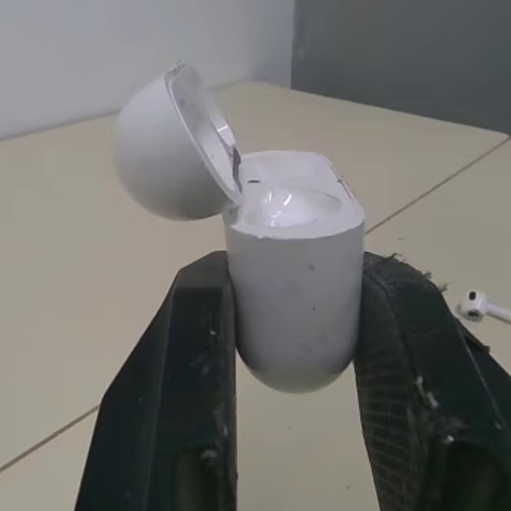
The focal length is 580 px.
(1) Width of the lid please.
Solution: Just about 1.8 cm.
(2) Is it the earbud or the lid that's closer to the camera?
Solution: The lid.
